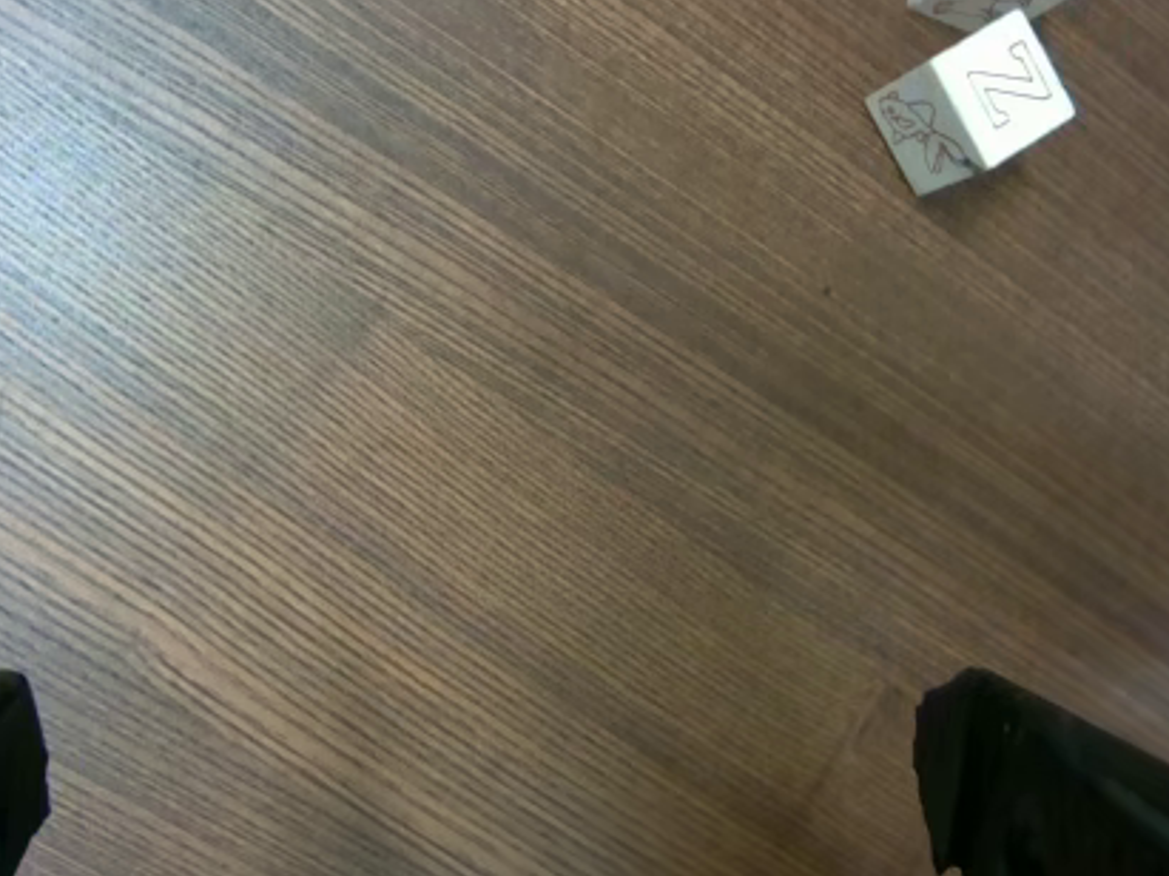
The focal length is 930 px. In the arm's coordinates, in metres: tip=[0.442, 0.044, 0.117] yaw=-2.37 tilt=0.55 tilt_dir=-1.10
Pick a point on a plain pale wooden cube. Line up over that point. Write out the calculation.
Plain pale wooden cube: pixel (979, 103)
Where the gripper would land: (400, 568)
Error right in the picture ≈ 0.137 m
Error up in the picture ≈ 0.114 m
Picture right, in the arm's axes = (cos(yaw), sin(yaw)) = (cos(-2.37), sin(-2.37)) = (-0.717, -0.697)
Picture up, in the arm's axes = (-sin(yaw), cos(yaw)) = (0.697, -0.717)
Move = error right * picture right + error up * picture up = 0.137 * (-0.717, -0.697) + 0.114 * (0.697, -0.717) = (-0.019, -0.177) m
Goal = tip + move = (0.442, 0.044) + (-0.019, -0.177) = (0.423, -0.133) m
Length of the move = sqrt((-0.019)^2 + (-0.177)^2) = 0.178 m
Lined up before the move (within 0.02 m)? 0.178 >= 0.02, so no
